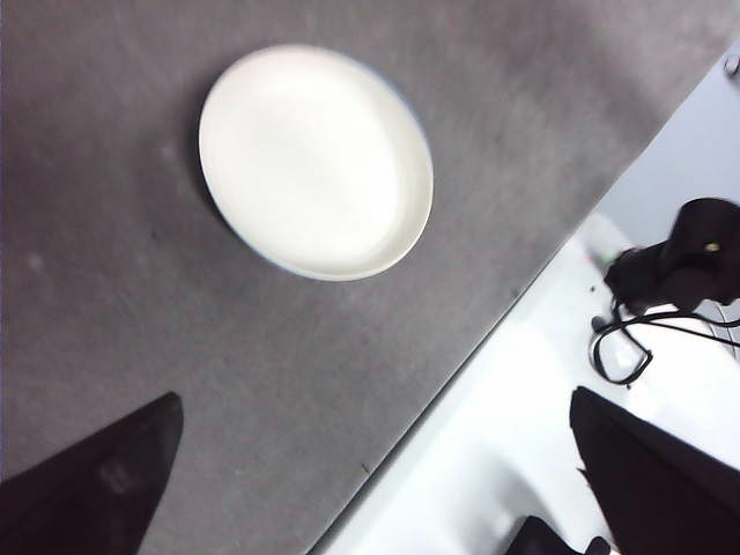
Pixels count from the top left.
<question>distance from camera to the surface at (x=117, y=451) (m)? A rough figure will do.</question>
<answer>0.10</answer>
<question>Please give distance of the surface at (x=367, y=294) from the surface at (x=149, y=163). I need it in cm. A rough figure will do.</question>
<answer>21</answer>
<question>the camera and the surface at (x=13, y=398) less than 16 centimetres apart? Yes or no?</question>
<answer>no</answer>
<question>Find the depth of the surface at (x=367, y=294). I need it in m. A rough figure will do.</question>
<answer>0.46</answer>
